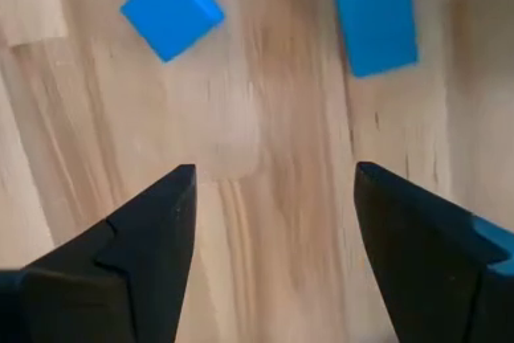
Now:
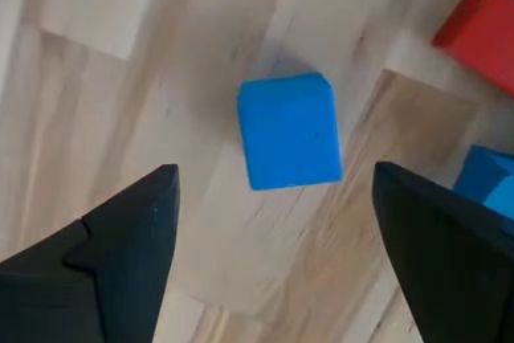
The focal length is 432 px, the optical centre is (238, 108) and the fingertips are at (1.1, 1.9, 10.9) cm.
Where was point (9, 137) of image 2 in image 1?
[29, 128]
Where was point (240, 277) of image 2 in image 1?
[228, 146]
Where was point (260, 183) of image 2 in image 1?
[168, 55]
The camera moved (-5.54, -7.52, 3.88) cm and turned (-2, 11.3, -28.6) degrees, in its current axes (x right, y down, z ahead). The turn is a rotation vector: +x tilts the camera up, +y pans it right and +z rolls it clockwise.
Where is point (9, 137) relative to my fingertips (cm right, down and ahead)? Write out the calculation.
Match in image 1: (29, 128)
Lens distortion: small
Without the rotation = (29, 128) rotated by (2, -11.3, 28.6) degrees = (-63, -23)
Disparity in y = -23 - 137 = -160 px
Pixels from centre = -23 - 108 = -131 px
Depth = (focal length * move down - pixels from centre * move ahead) / disparity = (432 * (-7.52) - (-131) * 3.88) / (-160) = (-3248.64 - (-508.28)) / (-160) = -2740.36 / (-160) = 17.1 cm
Right of the camera = (x - centre x) * depth / focal length = (9 - 238) * 17.1 / 432 = -9.1 cm
Down from the camera = (y - centre y) * depth / focal length = (137 - 108) * 17.1 / 432 = 1.1 cm
Offset = (right, down, depth) - fingertips = (-9.1, 1.1, 17.1) - (1.1, 1.9, 10.9) = (-10.2, -0.8, 6.2) cm
Between the fingers? no
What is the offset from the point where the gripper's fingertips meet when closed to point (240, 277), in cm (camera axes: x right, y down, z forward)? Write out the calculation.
Match in image 1: (228, 146)
Lens distortion: small
Without the rotation = (228, 146) rotated by (2, -11.3, 28.6) degrees = (131, 101)
Disparity in y = 101 - 277 = -176 px
Pixels from centre = 101 - 108 = -7 px
Depth = (focal length * move down - pixels from centre * move ahead) / disparity = (432 * (-7.52) - (-7) * 3.88) / (-176) = (-3248.64 - (-27.16)) / (-176) = -3221.48 / (-176) = 18.3 cm
Right of the camera = (x - centre x) * depth / focal length = (240 - 238) * 18.3 / 432 = 0.1 cm
Down from the camera = (y - centre y) * depth / focal length = (277 - 108) * 18.3 / 432 = 7.2 cm
Offset = (right, down, depth) - fingertips = (0.1, 7.2, 18.3) - (1.1, 1.9, 10.9) = (-1.0, 5.3, 7.4) cm
Between the fingers? no
